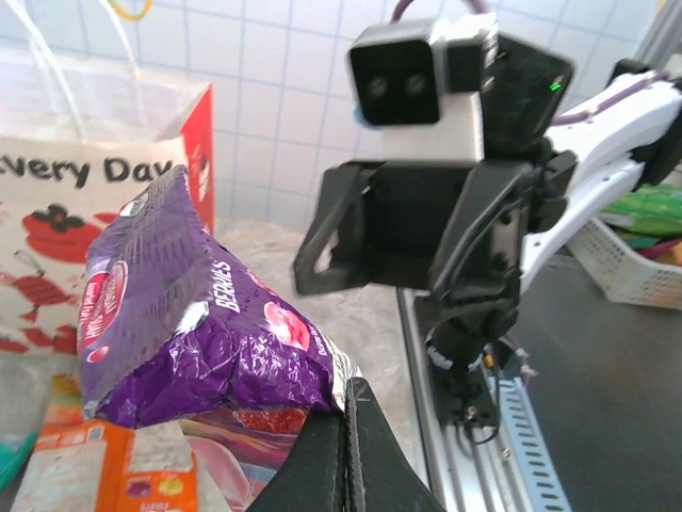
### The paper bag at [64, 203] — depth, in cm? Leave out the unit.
28

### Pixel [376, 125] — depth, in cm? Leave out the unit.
21

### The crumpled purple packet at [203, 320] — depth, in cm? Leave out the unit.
6

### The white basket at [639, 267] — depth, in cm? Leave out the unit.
63

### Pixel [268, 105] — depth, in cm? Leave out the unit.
65

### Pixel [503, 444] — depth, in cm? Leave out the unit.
44

